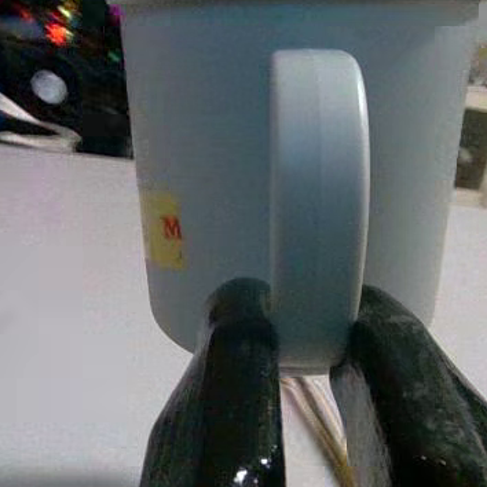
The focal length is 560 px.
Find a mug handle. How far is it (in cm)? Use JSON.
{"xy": [318, 92], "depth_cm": 8.1}
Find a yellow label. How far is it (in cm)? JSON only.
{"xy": [163, 226], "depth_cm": 12.8}
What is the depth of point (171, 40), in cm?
10.9
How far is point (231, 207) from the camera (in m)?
0.109
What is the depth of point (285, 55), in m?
0.089
